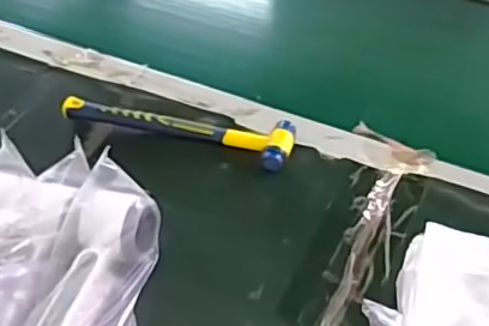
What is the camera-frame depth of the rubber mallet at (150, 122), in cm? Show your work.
Edge pixels: (66, 116), (295, 144)
True span across the view ≈ 23.7 cm
Span in pixels = √((295 − 66)² + (144 − 116)²) = 231 px
Focal length ≈ 670 px
Distance from the camera = focal length × true span ÷ span in pixels = 670 × 23.7 ÷ 231 = 68.7 cm
